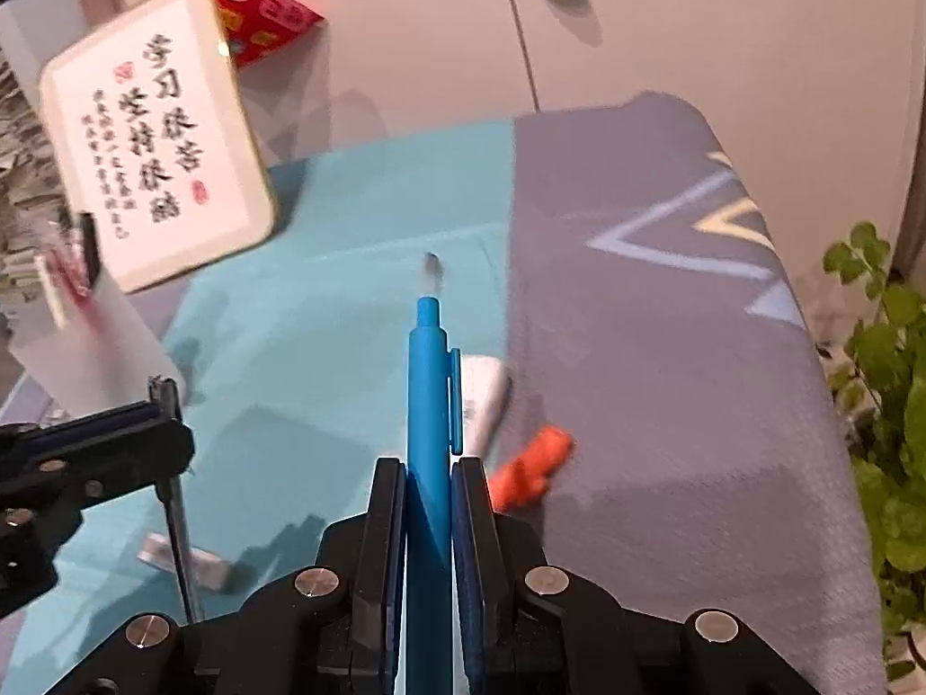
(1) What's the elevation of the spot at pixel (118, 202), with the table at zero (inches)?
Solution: It's 3 in up.
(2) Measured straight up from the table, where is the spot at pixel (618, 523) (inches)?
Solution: Its height is 0 in.
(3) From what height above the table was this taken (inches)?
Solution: It's 8 in up.
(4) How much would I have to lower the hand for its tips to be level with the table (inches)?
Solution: The drop is 3 in.
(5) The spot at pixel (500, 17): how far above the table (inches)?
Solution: Its height is 2 in.
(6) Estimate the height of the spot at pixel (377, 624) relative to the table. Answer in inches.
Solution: It's 5 in up.
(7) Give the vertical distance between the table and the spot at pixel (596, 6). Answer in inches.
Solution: Its height is 2 in.
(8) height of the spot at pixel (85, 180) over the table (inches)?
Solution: It's 4 in up.
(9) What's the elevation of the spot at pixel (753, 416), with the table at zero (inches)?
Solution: It's 0 in up.
